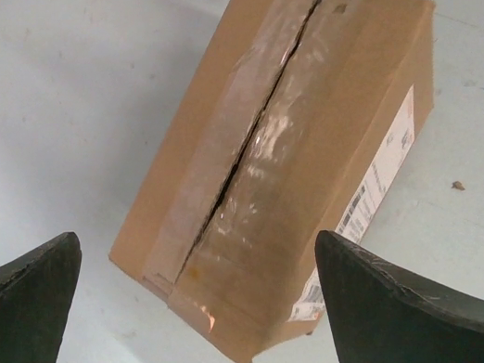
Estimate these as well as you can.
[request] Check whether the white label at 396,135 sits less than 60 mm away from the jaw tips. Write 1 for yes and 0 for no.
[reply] 0
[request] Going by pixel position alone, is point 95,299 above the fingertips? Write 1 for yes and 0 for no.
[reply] 0
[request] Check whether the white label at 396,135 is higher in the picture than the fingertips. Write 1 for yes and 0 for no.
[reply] 1
